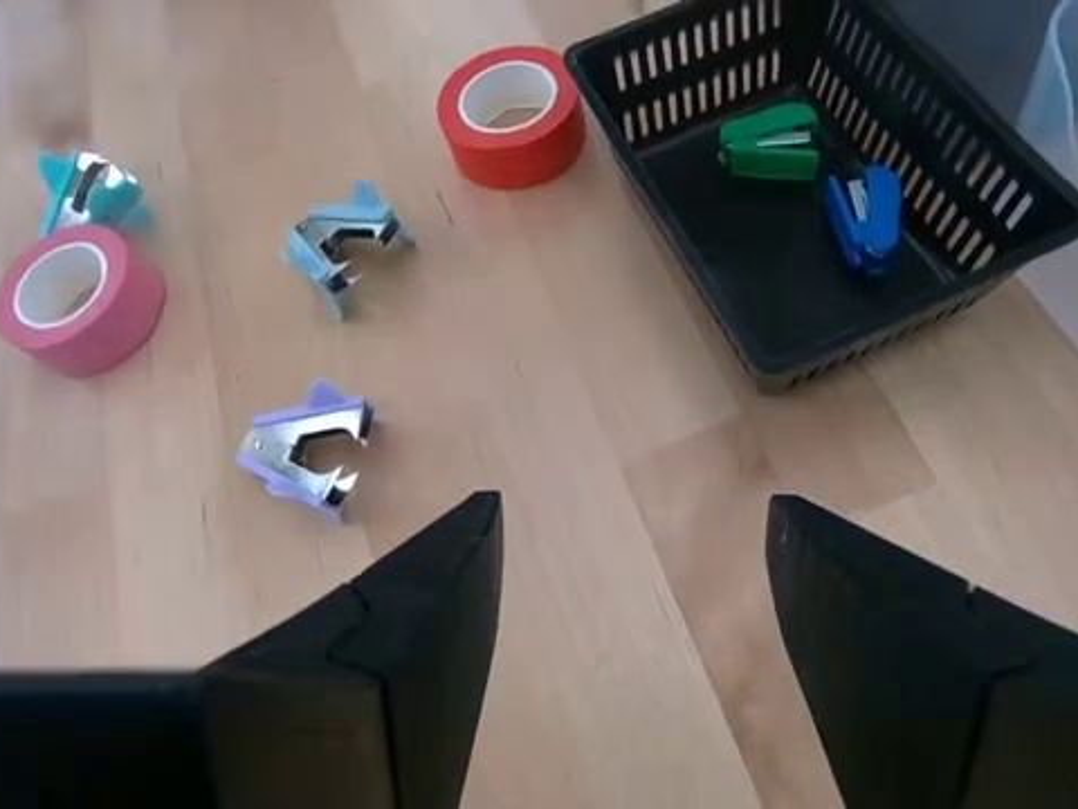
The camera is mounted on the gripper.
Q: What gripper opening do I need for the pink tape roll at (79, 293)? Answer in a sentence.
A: The pink tape roll at (79, 293) measures 6.5 centimeters across.
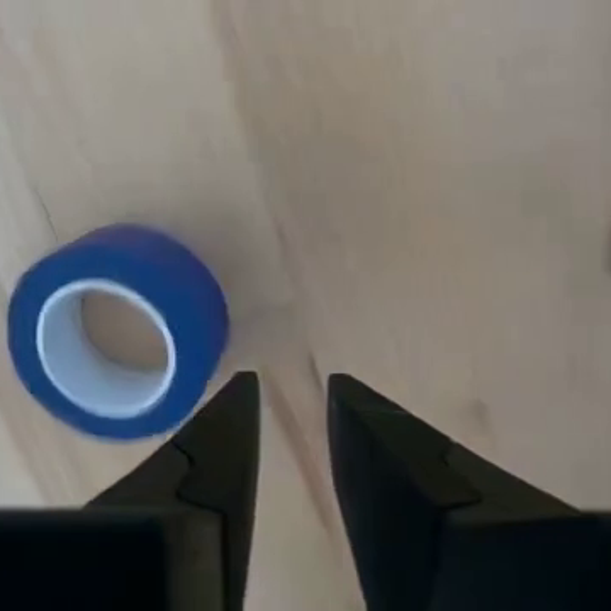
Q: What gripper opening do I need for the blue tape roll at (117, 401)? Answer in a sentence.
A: The blue tape roll at (117, 401) measures 6.0 centimeters across.
